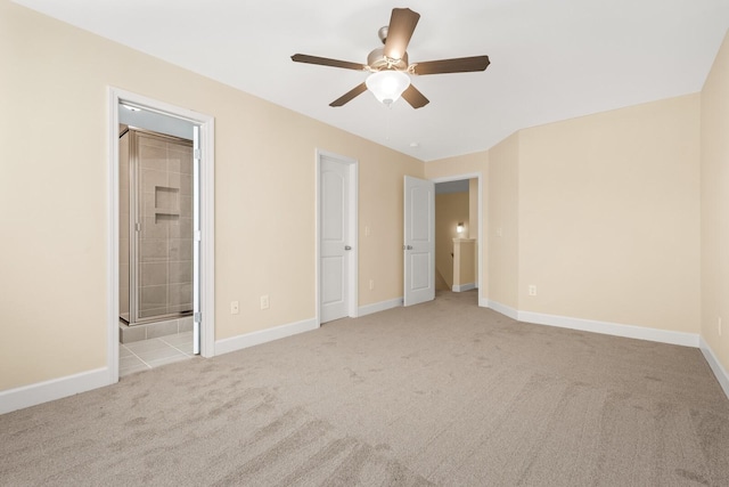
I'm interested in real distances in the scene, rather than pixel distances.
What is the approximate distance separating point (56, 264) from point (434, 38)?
2876 millimetres

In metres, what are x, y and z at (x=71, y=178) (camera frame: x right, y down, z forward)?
(-1.92, -0.43, 2.19)

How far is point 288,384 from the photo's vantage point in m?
2.31

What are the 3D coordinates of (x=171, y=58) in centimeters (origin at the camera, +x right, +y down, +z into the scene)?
(-150, -143, 259)

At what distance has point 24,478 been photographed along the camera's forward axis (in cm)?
140

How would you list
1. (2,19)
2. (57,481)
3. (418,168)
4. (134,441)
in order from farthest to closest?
(418,168) → (2,19) → (134,441) → (57,481)

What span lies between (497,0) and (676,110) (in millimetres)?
2637

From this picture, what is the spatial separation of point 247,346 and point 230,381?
80cm

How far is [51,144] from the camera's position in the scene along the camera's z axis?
2117 millimetres

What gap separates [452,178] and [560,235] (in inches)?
81.9

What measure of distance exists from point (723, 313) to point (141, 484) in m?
3.63

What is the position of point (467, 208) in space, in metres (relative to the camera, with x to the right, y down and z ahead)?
(2.70, -0.93, 8.76)

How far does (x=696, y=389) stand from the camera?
2.24m

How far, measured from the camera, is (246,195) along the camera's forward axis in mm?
3168

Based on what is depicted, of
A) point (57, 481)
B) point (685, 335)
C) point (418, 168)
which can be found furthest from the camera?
point (418, 168)

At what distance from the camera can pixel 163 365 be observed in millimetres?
2693

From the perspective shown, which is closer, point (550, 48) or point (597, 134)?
point (550, 48)

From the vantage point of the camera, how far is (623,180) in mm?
3529

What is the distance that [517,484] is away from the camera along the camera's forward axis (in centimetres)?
136

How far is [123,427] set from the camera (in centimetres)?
178

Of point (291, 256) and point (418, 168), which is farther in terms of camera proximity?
point (418, 168)

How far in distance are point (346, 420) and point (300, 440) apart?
0.29 meters
